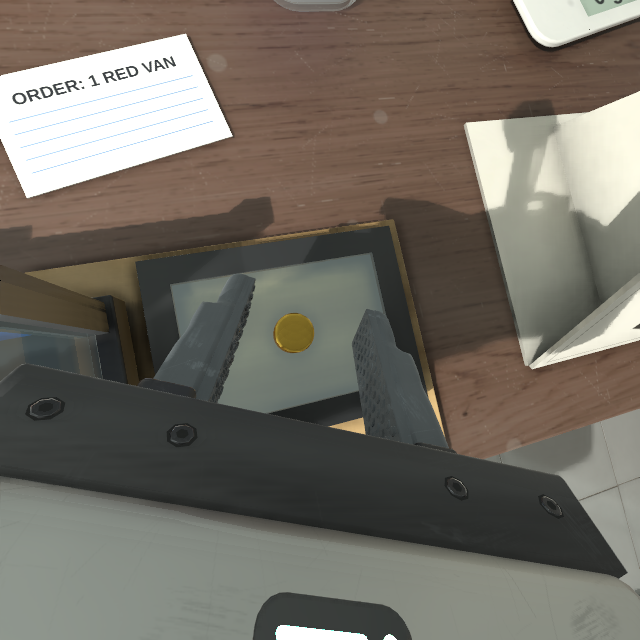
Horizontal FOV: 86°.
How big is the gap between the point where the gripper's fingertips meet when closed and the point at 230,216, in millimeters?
109

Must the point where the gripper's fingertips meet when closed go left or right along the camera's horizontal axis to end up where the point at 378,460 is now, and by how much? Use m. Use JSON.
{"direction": "right", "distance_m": 0.017}

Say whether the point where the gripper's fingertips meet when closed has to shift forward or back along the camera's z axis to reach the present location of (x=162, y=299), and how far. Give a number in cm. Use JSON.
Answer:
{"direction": "forward", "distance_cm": 3.9}

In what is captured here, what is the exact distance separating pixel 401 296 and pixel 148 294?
0.151m

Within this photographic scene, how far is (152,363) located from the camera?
0.646ft

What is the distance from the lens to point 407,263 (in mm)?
243

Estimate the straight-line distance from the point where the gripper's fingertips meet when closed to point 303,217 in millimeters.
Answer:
104

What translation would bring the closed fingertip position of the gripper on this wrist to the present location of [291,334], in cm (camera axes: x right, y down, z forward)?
(-0.9, 1.1, 3.0)

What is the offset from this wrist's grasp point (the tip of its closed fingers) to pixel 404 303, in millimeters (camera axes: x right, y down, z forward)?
(60, -7, 66)

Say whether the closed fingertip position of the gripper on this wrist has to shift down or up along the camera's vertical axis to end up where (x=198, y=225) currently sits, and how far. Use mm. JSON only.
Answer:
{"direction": "up", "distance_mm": 57}

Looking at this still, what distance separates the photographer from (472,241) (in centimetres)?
25.5

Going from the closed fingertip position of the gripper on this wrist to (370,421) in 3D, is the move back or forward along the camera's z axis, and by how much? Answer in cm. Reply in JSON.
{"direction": "back", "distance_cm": 4.2}

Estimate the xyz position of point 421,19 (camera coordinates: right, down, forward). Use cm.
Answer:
(8.0, -23.7, 26.8)

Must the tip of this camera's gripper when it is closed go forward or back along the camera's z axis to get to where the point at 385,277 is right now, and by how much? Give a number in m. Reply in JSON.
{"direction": "forward", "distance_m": 0.066}

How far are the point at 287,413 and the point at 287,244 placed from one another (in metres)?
0.101

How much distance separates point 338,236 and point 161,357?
0.415 feet

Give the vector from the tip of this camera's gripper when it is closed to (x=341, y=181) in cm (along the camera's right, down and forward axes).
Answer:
(2.1, -9.4, 8.8)

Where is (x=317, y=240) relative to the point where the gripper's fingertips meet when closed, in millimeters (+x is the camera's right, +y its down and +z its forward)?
(5, -46, 60)

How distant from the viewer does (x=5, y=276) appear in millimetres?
106

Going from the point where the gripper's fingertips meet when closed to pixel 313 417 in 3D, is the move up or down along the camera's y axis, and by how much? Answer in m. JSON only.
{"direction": "down", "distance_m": 0.061}
